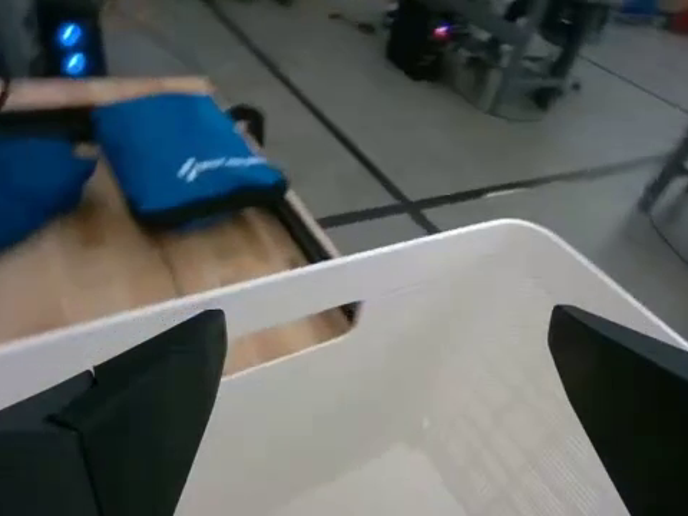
Of the spot at pixel [60, 344] and the spot at pixel [15, 263], the one sitting further away is the spot at pixel [15, 263].
By my estimate, the spot at pixel [314, 192] is 2.13 meters from the camera.
For the spot at pixel [541, 472] versus the spot at pixel [506, 99], the deeper object is the spot at pixel [506, 99].
Between the spot at pixel [558, 39] and the spot at pixel [609, 109], the object deeper in the scene is the spot at pixel [609, 109].
The spot at pixel [506, 99] and the spot at pixel [314, 192] are 1.86 meters apart.
